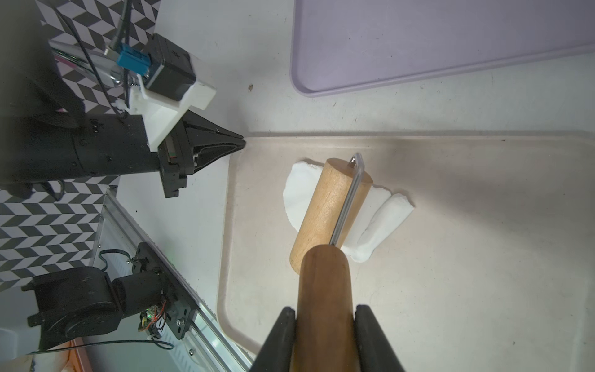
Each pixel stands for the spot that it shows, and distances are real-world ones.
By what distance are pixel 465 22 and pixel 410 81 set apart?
0.196ft

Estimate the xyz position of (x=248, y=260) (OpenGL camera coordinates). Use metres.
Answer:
(-0.085, -0.091, -0.300)

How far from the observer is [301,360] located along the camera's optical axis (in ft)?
0.219

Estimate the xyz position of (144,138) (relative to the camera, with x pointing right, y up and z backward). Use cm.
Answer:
(-16.9, 5.3, -21.6)

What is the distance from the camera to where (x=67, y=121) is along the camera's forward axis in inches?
7.21

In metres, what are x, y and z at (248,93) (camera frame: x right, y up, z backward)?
(-0.086, 0.135, -0.304)

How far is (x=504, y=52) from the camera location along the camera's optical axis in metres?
0.174

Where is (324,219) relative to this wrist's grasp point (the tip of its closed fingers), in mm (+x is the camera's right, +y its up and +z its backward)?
(8, 33, -60)

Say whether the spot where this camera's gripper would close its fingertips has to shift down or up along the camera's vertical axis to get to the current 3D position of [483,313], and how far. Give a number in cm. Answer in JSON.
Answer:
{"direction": "down", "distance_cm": 4.4}

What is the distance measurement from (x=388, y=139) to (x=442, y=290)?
0.465ft

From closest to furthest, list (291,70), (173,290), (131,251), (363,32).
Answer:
(363,32)
(291,70)
(173,290)
(131,251)

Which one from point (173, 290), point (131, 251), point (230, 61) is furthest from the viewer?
point (131, 251)

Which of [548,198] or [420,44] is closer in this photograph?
[548,198]

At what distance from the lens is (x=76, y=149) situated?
0.620ft

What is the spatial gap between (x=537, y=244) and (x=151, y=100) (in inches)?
12.81

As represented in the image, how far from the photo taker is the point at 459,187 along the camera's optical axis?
186 mm

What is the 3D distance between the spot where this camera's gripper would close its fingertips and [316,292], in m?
0.017

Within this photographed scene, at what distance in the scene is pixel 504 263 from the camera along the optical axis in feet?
0.560

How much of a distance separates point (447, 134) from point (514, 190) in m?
0.066

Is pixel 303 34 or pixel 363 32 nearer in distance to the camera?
pixel 363 32

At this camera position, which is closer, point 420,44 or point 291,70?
point 420,44

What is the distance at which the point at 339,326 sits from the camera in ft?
0.240

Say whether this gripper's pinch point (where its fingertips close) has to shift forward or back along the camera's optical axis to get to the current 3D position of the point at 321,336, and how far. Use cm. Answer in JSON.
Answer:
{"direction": "back", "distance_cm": 2.4}

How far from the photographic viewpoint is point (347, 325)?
75mm

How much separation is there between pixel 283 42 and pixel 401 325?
1.116 ft

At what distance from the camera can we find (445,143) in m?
0.191
